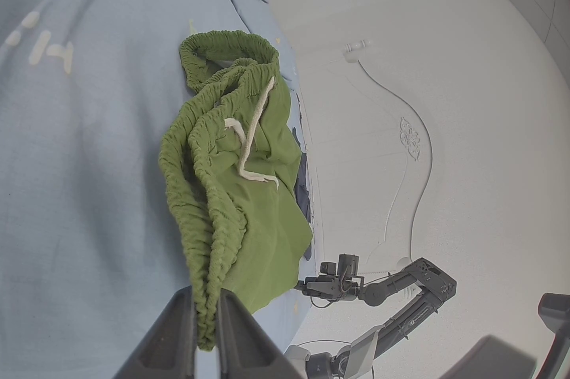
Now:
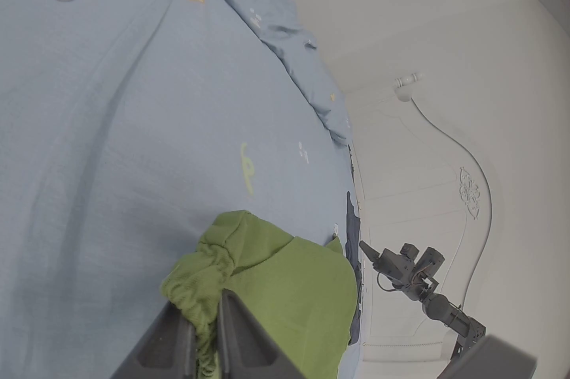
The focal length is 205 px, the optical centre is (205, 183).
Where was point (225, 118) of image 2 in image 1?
[179, 1]
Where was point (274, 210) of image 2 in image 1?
hidden
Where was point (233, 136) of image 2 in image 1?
[184, 11]
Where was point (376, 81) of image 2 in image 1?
[327, 46]
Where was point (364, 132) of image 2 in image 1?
[313, 87]
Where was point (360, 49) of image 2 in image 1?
[317, 19]
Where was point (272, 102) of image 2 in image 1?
[217, 16]
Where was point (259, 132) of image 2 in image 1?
[204, 22]
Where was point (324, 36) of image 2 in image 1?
[283, 4]
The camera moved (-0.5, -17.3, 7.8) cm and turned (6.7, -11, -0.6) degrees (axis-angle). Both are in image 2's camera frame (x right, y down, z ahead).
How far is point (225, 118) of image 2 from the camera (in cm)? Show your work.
In image 1: (179, 1)
Lens distortion: too large to triangulate
Depth by eye ≈ 19.0 cm
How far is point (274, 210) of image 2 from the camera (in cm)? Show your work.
In image 1: hidden, so can't triangulate
Depth by eye ≈ 21.9 cm
